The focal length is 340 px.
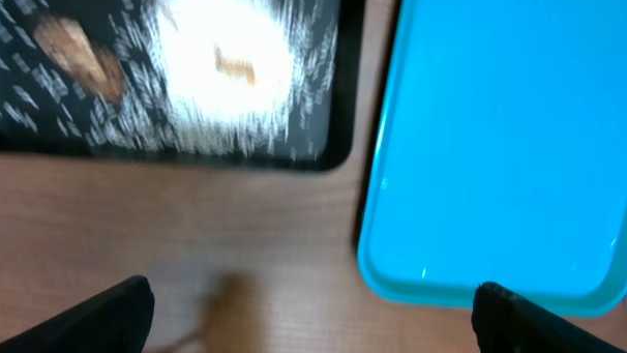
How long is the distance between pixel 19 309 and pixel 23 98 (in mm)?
162

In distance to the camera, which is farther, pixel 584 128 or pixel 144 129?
pixel 584 128

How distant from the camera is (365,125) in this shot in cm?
28.9

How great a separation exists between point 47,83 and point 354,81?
0.22 m

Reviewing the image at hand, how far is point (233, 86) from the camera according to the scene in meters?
0.26

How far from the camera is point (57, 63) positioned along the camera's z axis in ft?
0.72

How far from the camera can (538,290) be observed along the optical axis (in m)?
0.34

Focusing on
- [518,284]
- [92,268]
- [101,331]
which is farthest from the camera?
[518,284]

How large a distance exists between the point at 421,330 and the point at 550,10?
1.060ft

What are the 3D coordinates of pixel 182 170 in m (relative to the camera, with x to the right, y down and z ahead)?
(-0.104, -0.005, 0.268)

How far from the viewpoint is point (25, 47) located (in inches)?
9.23

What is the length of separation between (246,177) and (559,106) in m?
0.30

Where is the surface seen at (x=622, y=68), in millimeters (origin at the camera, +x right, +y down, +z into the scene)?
(301, -105, 323)

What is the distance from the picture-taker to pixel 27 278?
260 millimetres

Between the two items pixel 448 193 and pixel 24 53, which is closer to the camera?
pixel 24 53

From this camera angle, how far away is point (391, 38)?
282 millimetres

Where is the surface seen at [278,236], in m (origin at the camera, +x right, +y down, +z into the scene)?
(-0.030, 0.052, 0.290)

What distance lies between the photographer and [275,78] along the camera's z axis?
26.6 cm

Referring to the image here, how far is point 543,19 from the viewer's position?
0.30m

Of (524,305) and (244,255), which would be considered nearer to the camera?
(524,305)

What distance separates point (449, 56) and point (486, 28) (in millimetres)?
43

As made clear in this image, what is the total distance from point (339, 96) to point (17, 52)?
232mm

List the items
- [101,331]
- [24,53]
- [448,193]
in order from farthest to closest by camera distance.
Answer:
[448,193] > [24,53] > [101,331]
